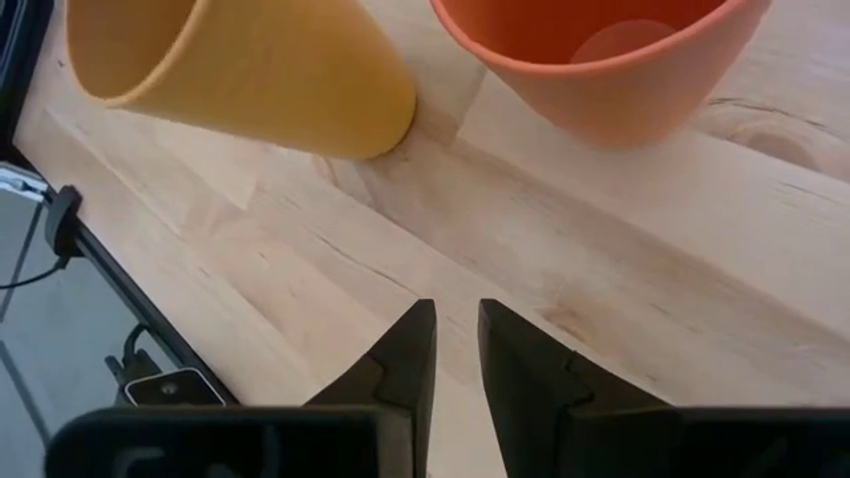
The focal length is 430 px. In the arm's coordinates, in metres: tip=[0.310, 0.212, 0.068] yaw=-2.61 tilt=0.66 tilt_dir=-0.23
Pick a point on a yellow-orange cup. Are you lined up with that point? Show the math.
Yellow-orange cup: pixel (282, 72)
Spot straight below the gripper: (541, 298)
Gap right in the image ≈ -0.057 m
Gap up in the image ≈ 0.074 m
Image right, in the arm's axes = (cos(yaw), sin(yaw)) = (cos(-2.61), sin(-2.61)) = (-0.862, -0.507)
Image up, in the arm's axes = (-sin(yaw), cos(yaw)) = (0.507, -0.862)
Move = gap right * image right + gap up * image up = -0.057 * (-0.862, -0.507) + 0.074 * (0.507, -0.862) = (0.087, -0.035) m
Goal = tip + move = (0.310, 0.212) + (0.087, -0.035) = (0.397, 0.177) m
Length of the move = sqrt(0.087^2 + (-0.035)^2) = 0.094 m
Lined up (within 0.02 m)? 0.094 >= 0.02, so no
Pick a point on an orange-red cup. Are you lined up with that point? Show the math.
Orange-red cup: pixel (615, 64)
Spot straight below the gripper: (541, 298)
Gap right in the image ≈ 0.039 m
Gap up in the image ≈ 0.049 m
Image right, in the arm's axes = (cos(yaw), sin(yaw)) = (cos(-2.61), sin(-2.61)) = (-0.862, -0.507)
Image up, in the arm's axes = (-sin(yaw), cos(yaw)) = (0.507, -0.862)
Move = gap right * image right + gap up * image up = 0.039 * (-0.862, -0.507) + 0.049 * (0.507, -0.862) = (-0.009, -0.062) m
Goal = tip + move = (0.310, 0.212) + (-0.009, -0.062) = (0.301, 0.150) m
Length of the move = sqrt((-0.009)^2 + (-0.062)^2) = 0.063 m
Lined up (within 0.02 m)? 0.063 >= 0.02, so no
